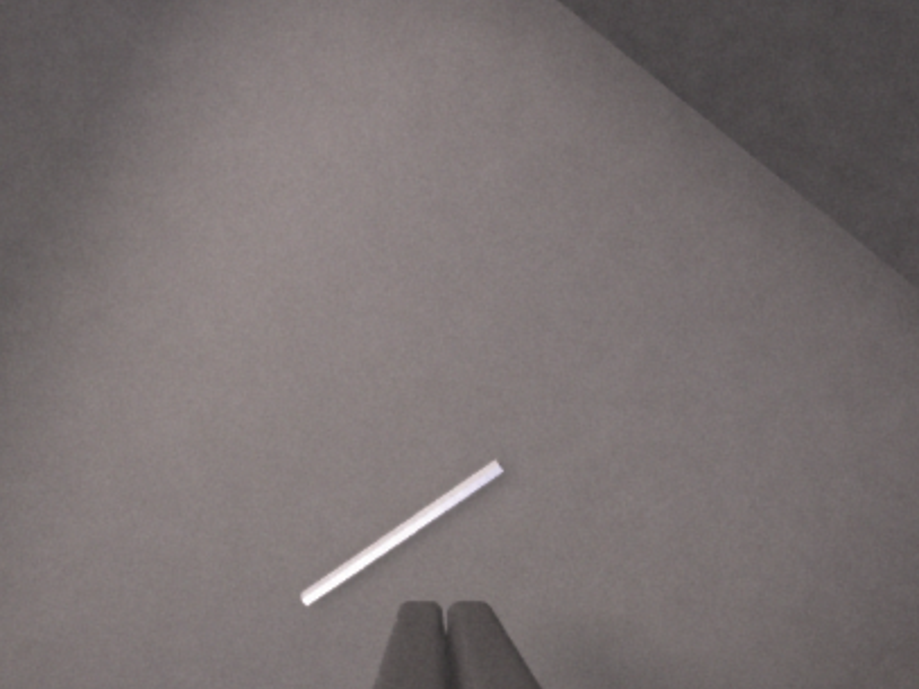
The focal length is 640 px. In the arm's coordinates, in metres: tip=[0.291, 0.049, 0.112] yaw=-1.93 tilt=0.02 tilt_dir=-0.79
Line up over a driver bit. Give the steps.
Driver bit: at (403, 531)
Where the gripper would land: (427, 522)
Offset right in the picture ≈ -0.006 m
Offset up in the picture ≈ 0.000 m
Picture right, in the arm's axes = (cos(yaw), sin(yaw)) = (cos(-1.93), sin(-1.93)) = (-0.352, -0.936)
Picture up, in the arm's axes = (-sin(yaw), cos(yaw)) = (0.936, -0.352)
Move = offset right × picture right + offset up × picture up = -0.006 × (-0.352, -0.936) + 0.000 × (0.936, -0.352) = (0.002, 0.006) m
Target = tip + move = (0.291, 0.049) + (0.002, 0.006) = (0.293, 0.055) m
Length of the move = √(0.002² + 0.006²) = 0.006 m
Lined up before the move (within 0.02 m)? 0.006 < 0.02, so yes
